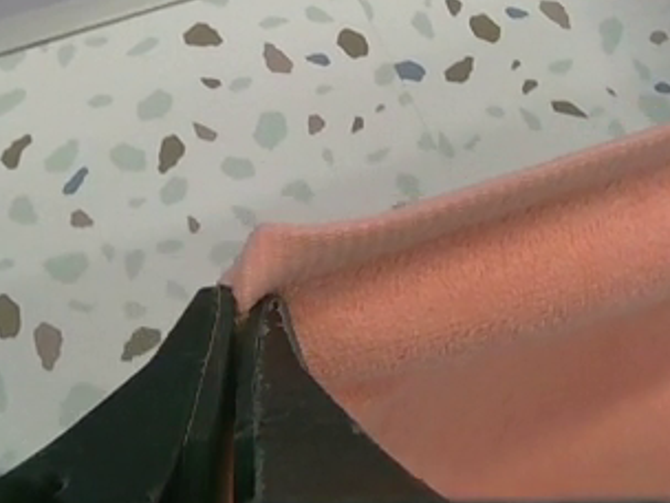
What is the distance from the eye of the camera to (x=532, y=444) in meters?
0.359

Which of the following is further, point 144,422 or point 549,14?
point 549,14

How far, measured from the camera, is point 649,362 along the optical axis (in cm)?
37.1

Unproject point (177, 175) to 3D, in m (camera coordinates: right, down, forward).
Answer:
(-0.075, -0.036, 0.403)

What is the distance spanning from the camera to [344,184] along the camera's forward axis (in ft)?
1.339

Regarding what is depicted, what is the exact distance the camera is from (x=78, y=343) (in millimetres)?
370

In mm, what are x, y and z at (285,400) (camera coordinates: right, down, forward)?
(-6, 16, 97)

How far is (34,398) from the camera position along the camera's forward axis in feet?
1.183

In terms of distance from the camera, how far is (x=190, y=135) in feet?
1.347

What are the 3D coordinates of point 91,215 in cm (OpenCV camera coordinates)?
(-11.3, -1.7, 39.1)

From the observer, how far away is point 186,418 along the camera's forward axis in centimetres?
9.1

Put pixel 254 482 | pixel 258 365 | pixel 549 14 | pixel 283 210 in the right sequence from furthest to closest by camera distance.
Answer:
1. pixel 549 14
2. pixel 283 210
3. pixel 258 365
4. pixel 254 482

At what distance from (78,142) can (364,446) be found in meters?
0.350

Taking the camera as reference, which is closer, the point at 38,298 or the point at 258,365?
the point at 258,365

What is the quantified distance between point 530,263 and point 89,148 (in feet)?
0.956

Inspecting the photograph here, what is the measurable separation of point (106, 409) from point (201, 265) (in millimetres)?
295

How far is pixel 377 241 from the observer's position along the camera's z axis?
153 mm

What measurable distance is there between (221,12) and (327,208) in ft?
0.404

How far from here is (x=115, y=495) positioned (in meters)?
0.069

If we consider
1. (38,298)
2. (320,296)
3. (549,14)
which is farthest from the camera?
(549,14)

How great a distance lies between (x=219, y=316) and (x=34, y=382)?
263 mm

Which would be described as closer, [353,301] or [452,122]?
[353,301]

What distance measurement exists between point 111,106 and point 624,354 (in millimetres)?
259
